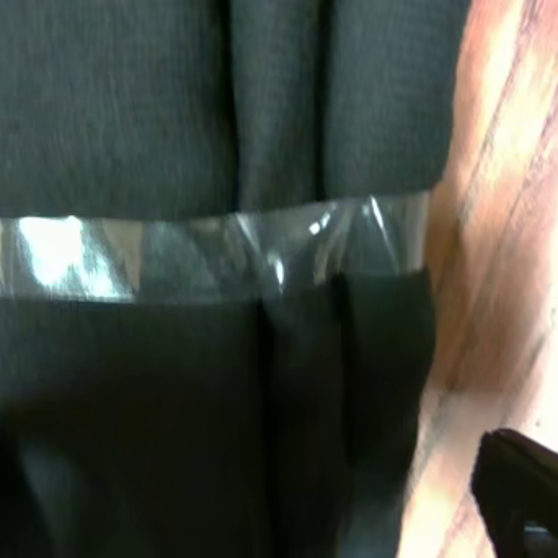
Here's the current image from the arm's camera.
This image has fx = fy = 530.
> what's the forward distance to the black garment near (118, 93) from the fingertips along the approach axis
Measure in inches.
approximately 0.5 inches
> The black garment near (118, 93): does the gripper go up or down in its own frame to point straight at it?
up
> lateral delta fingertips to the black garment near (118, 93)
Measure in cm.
1.8 centimeters left
